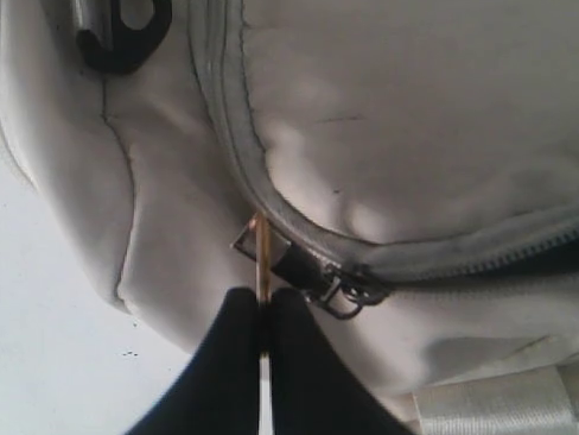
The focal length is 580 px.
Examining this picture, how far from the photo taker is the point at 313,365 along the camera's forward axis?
8.9 centimetres

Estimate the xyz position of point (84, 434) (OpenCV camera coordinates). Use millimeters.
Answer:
(-114, 120, 331)

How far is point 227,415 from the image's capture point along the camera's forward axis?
3.09 inches

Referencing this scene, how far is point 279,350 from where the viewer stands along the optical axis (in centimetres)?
9.7

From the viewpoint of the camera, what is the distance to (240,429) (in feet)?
0.237

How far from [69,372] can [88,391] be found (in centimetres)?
1.6

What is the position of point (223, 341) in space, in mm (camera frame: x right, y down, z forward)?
(-11, 20, 97)

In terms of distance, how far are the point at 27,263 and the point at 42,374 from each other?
0.064 m

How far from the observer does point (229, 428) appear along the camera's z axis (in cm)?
7.6

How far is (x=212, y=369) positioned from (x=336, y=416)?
2.2 centimetres

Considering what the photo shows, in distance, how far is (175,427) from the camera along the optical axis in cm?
7.3

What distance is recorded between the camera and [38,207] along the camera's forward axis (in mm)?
341

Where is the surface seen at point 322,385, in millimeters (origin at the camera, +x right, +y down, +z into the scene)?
(4, 23, 84)

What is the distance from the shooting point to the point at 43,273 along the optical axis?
339 millimetres

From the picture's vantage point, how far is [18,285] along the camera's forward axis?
0.343 meters

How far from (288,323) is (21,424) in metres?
0.300

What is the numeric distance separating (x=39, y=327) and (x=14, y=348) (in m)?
0.021
